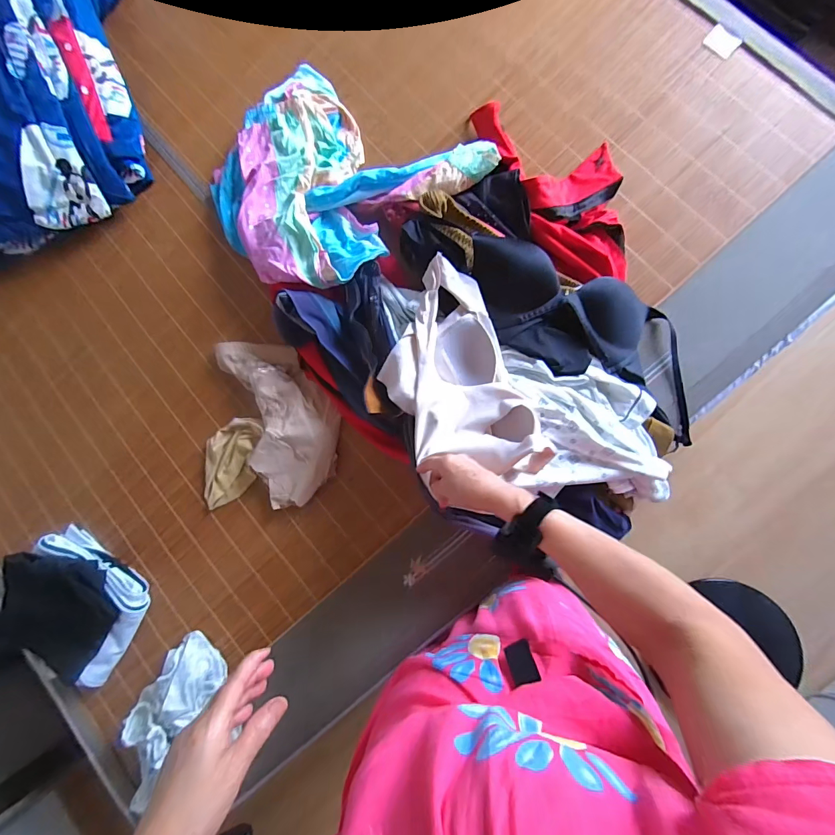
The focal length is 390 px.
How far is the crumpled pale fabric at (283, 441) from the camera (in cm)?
74.6
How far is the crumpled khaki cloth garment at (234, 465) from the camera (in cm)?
76.1
